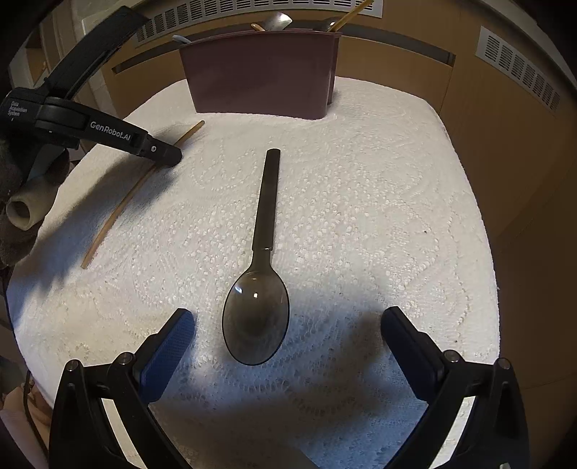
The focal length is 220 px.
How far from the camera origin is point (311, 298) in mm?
116

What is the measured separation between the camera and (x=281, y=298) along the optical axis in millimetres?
110

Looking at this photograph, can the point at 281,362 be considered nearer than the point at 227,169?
Yes

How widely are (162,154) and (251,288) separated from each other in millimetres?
147

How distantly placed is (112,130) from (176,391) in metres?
0.156

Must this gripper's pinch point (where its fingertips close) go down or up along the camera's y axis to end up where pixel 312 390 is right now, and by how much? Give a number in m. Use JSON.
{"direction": "down", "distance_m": 0.033}

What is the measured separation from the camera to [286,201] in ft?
0.500

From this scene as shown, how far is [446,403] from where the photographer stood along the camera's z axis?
3.8cm

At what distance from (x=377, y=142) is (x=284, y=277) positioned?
0.169 metres

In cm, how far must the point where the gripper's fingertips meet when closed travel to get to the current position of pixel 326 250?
4.0

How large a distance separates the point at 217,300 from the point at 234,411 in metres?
0.062

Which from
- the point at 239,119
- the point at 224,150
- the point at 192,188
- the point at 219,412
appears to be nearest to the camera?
the point at 219,412

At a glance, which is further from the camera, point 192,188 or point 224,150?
point 224,150

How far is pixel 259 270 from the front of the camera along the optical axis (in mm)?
118

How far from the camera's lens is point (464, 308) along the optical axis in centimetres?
10.5

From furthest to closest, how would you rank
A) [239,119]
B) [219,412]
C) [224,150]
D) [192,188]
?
1. [239,119]
2. [224,150]
3. [192,188]
4. [219,412]

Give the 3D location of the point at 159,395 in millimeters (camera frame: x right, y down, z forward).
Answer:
(-49, 58, 60)

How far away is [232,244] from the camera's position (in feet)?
0.443

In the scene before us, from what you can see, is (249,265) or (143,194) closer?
(249,265)

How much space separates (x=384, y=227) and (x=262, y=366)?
113mm

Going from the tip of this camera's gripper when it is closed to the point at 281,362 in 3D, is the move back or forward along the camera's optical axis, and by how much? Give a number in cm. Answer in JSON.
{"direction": "back", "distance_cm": 3.1}

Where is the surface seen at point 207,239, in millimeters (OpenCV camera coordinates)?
(-52, -4, 137)

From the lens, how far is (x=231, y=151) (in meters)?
0.188

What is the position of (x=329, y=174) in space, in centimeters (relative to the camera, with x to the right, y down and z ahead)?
(3.3, -5.6, 16.7)

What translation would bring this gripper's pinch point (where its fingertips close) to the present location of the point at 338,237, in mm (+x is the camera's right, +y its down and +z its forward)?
(31, -41, 7)

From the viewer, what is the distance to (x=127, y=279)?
0.121 metres

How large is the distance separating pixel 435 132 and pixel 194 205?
0.298 meters
